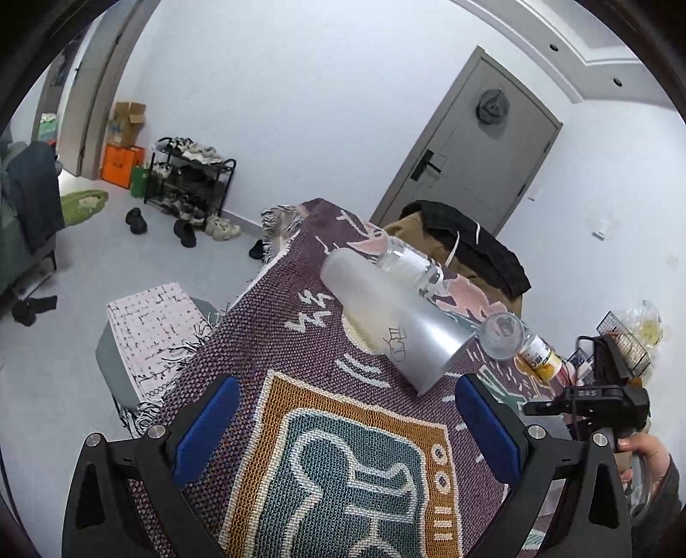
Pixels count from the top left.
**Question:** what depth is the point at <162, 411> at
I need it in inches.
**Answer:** Approximately 4.4 in.

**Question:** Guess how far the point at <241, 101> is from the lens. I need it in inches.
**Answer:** Approximately 51.1 in.

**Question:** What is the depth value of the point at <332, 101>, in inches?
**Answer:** Approximately 52.2 in.

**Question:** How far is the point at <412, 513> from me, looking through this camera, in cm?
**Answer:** Approximately 14.5 cm.

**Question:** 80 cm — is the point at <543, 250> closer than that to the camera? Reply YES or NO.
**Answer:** NO.

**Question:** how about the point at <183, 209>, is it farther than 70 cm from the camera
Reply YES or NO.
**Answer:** YES.

